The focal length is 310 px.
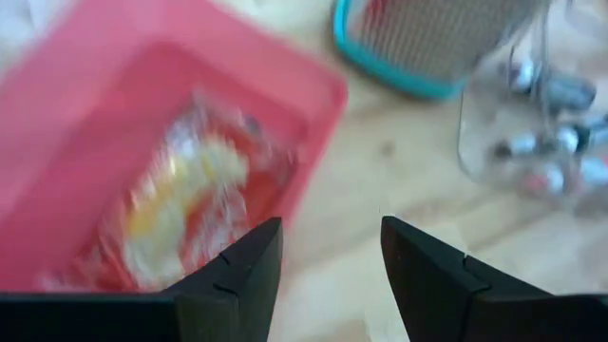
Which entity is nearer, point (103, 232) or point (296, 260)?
point (103, 232)

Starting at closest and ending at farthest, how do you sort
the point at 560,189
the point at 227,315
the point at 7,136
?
1. the point at 227,315
2. the point at 7,136
3. the point at 560,189

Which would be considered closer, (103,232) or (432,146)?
(103,232)

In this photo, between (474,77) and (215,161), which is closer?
(215,161)

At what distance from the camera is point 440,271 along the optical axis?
0.228 feet

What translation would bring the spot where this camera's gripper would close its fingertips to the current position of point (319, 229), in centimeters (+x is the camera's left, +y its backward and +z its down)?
(-0.1, -15.5, 2.9)

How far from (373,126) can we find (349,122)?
1.02 inches

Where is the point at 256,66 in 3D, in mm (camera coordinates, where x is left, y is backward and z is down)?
(43, -265, -92)

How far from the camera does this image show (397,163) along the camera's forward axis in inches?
11.77

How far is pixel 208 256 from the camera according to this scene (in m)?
0.23

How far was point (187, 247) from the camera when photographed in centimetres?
22.7

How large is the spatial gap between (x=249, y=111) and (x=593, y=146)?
14.58 inches

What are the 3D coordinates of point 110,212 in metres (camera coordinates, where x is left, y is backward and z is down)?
(0.142, -0.221, 0.028)

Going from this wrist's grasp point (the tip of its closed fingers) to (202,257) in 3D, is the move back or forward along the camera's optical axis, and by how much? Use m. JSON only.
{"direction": "forward", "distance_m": 0.119}

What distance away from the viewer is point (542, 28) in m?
0.40

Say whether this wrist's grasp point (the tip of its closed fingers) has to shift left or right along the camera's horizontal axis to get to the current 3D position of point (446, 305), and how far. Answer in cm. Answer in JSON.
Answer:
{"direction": "right", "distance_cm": 2.1}

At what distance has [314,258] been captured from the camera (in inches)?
10.18

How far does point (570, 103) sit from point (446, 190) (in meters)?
0.19

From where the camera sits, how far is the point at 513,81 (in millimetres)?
343

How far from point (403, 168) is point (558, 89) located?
0.20m

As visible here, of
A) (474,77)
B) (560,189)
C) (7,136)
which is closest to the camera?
(7,136)

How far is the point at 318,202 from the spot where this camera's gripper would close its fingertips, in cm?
16.0

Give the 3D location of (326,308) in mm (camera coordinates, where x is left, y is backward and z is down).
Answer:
(-16, -252, 110)

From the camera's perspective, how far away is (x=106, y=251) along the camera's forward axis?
21.2 cm

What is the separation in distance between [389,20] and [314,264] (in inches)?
8.30

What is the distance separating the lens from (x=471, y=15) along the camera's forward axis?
22.5cm

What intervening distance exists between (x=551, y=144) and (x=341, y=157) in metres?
0.24
